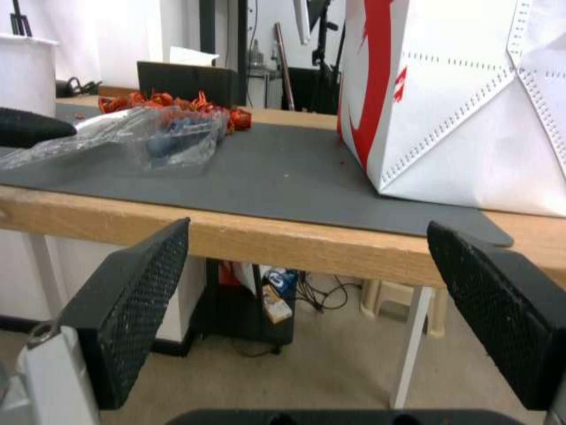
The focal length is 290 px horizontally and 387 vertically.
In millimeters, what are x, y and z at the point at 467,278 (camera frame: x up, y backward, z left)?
(-17, -97, -63)

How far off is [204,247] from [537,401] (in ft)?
0.641

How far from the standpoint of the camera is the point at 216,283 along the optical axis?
4.157 feet

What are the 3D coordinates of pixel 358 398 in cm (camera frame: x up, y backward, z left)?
(-51.2, -105.8, -27.6)

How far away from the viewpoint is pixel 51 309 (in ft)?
3.413

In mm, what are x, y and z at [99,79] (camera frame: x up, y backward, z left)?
(304, -855, 555)

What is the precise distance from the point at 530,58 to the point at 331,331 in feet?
3.909

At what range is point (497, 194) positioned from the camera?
0.269 meters

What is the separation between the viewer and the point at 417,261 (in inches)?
8.04

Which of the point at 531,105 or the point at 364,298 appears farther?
the point at 364,298

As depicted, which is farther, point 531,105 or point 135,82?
point 135,82

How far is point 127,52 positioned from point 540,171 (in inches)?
36.30

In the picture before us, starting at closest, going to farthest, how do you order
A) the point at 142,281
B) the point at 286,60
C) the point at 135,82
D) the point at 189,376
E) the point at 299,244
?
the point at 142,281 → the point at 299,244 → the point at 135,82 → the point at 189,376 → the point at 286,60

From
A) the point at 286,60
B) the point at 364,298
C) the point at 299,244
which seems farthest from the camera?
the point at 286,60

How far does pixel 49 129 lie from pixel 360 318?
4.514 feet

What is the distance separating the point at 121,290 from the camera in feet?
0.246

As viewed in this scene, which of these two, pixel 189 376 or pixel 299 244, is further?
pixel 189 376

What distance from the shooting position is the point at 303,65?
101.98 inches

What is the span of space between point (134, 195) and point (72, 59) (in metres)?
0.856

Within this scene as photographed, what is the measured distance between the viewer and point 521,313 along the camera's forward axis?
0.075 meters

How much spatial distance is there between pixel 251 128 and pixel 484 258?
0.481m

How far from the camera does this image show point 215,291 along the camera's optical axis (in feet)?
4.142

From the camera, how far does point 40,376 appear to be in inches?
2.18
